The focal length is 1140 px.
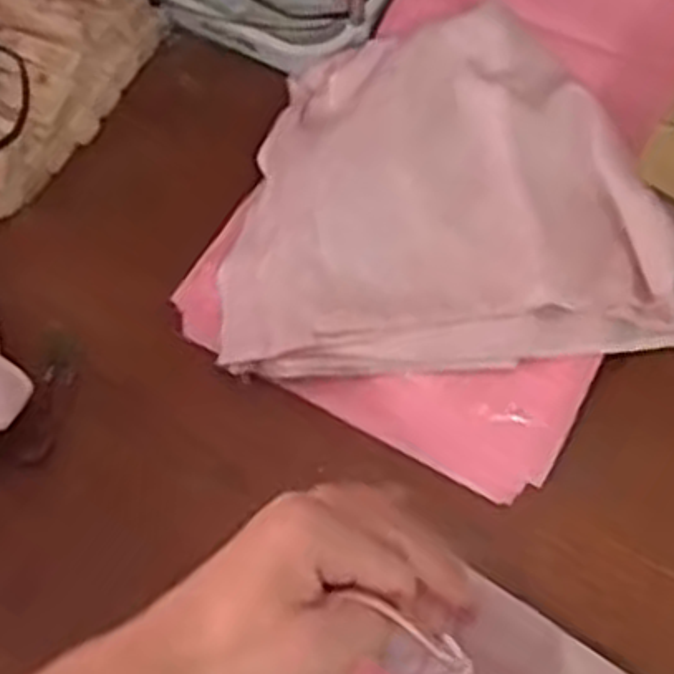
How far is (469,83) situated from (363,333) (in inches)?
7.75

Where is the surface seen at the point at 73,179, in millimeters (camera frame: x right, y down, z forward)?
(-196, -118, 871)

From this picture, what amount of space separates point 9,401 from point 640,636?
0.418m

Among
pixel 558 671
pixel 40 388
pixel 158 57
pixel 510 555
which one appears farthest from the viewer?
pixel 158 57

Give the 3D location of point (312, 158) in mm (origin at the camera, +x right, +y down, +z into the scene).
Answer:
(-17, -125, 794)

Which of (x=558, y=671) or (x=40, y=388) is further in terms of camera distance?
(x=40, y=388)

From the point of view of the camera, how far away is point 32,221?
0.858 meters

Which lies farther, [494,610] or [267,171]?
[267,171]

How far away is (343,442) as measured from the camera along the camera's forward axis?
0.757m

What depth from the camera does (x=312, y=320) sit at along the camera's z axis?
0.747 m

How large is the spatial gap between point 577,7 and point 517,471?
38.0 centimetres

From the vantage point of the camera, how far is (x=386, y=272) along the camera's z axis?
73.7 cm

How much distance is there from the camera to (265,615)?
43.6 cm

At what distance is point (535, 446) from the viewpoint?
0.724 m

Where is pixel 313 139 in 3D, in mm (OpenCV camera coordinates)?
(-16, -140, 808)

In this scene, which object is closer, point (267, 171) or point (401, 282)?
point (401, 282)

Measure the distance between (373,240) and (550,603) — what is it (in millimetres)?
254

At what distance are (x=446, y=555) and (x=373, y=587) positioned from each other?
66mm

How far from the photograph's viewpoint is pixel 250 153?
841 mm

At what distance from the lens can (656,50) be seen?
84.3 centimetres

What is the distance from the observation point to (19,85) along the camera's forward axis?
846 mm

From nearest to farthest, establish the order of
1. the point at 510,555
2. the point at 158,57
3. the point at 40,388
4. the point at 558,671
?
the point at 558,671, the point at 510,555, the point at 40,388, the point at 158,57

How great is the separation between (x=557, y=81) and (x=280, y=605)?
19.20 inches
